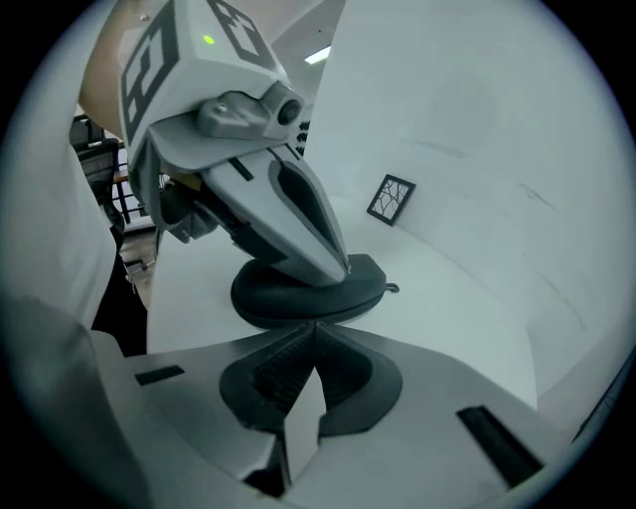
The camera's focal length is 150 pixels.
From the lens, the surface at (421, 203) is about 406 mm away.
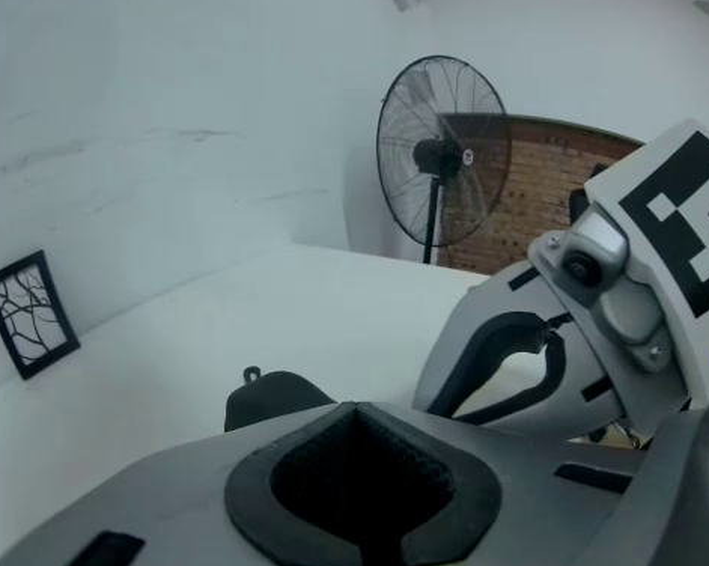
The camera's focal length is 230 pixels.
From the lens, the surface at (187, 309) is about 313 mm away.
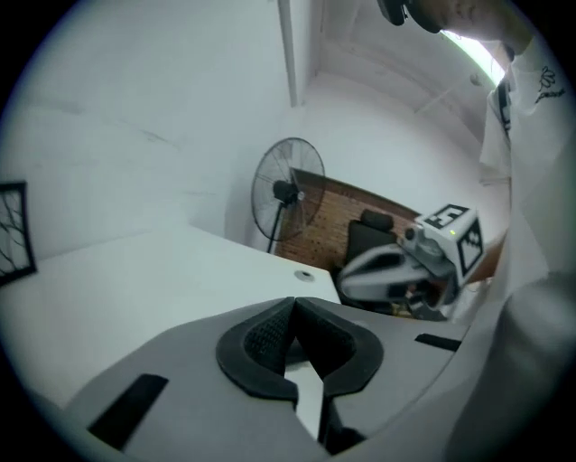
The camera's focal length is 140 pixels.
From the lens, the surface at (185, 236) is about 411 mm away.
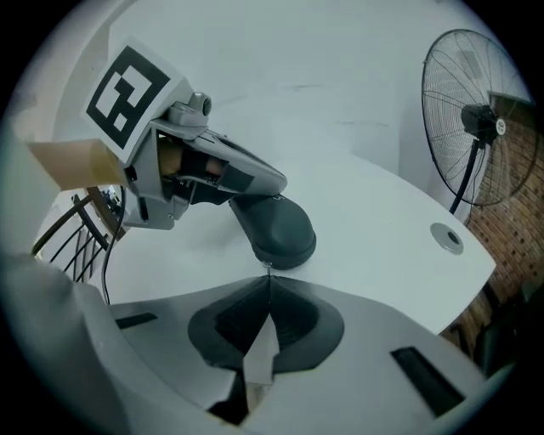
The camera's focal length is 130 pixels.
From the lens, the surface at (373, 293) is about 94 mm away.
